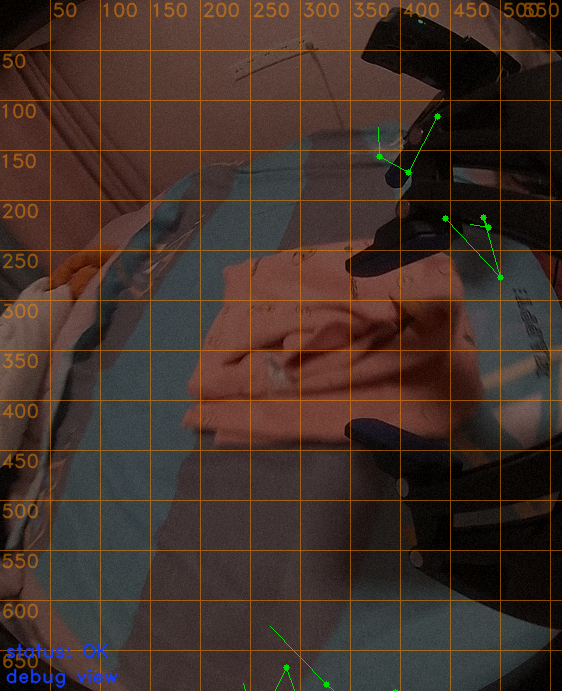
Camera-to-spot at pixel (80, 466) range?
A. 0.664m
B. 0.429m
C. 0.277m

C

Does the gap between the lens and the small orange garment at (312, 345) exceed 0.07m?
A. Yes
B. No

A

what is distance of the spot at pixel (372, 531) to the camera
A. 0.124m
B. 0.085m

A

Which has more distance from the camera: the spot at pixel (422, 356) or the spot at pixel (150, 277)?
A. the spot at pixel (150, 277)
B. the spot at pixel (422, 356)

A

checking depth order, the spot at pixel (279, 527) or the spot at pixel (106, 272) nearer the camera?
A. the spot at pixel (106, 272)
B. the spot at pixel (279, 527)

B

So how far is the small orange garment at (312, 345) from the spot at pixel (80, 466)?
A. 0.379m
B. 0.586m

A

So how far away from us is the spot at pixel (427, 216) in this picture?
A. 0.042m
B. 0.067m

B

